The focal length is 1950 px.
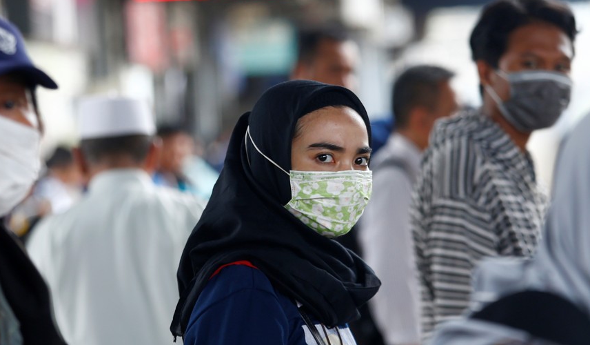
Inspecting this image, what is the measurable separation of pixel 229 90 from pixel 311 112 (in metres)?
30.8

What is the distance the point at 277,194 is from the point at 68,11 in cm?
1365

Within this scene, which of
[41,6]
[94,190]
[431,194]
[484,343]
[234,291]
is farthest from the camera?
[41,6]

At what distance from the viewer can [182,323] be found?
11.8ft

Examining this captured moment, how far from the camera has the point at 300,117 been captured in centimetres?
380

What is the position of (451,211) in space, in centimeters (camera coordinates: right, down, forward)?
(42, 11, 529)

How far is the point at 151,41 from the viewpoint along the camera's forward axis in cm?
2440

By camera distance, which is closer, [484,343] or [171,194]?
[484,343]

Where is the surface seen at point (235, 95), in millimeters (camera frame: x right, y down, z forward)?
(-1097, -1414, 35903)

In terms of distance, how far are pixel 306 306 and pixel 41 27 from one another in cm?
1177

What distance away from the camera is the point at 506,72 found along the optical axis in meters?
5.61

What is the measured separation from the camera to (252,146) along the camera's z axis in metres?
3.88

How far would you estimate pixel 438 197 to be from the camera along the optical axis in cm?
539

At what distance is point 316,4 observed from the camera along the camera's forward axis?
4391 cm

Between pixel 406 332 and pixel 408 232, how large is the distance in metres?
0.39

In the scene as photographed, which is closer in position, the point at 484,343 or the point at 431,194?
the point at 484,343

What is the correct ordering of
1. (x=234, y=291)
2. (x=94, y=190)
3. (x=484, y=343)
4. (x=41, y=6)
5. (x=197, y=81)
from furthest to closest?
(x=197, y=81)
(x=41, y=6)
(x=94, y=190)
(x=234, y=291)
(x=484, y=343)

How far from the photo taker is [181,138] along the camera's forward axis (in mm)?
15089

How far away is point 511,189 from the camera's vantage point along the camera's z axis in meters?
5.24

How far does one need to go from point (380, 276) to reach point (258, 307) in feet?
13.8

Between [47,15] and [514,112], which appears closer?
[514,112]

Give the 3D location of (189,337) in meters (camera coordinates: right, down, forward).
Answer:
(-0.18, 0.28, 3.36)

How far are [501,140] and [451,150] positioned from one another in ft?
0.52
